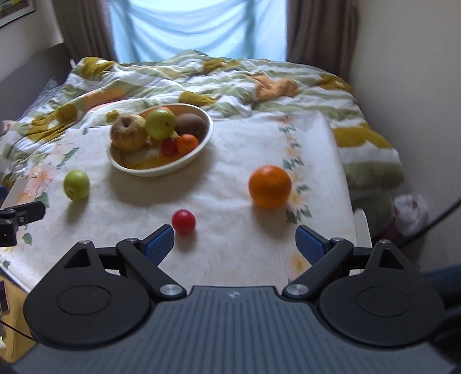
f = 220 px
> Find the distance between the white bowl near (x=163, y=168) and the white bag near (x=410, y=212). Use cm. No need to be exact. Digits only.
74
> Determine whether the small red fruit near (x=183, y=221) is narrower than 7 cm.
yes
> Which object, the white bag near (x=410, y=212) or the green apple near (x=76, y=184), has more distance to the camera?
white bag
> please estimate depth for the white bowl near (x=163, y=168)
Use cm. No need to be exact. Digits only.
29
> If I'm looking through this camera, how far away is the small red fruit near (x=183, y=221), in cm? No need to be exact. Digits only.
25
